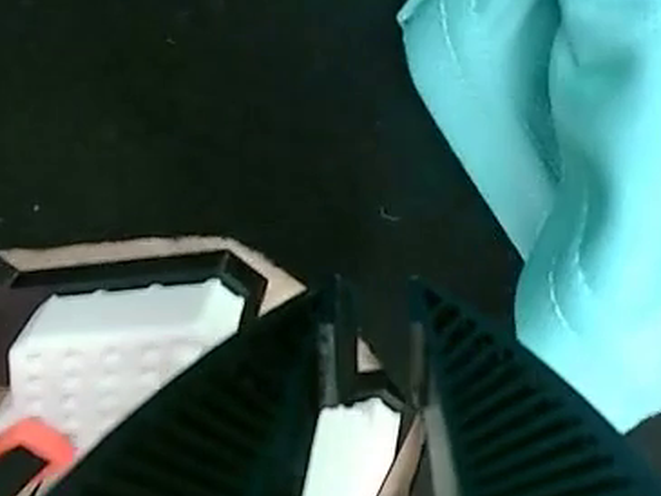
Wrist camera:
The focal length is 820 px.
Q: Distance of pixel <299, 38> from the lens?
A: 0.166 meters
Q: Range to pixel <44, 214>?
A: 0.210 meters
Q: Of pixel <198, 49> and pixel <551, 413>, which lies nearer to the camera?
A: Pixel <551, 413>
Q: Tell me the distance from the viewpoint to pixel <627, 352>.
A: 0.157 meters
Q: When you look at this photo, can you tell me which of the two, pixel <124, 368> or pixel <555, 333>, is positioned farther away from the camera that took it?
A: Pixel <124, 368>
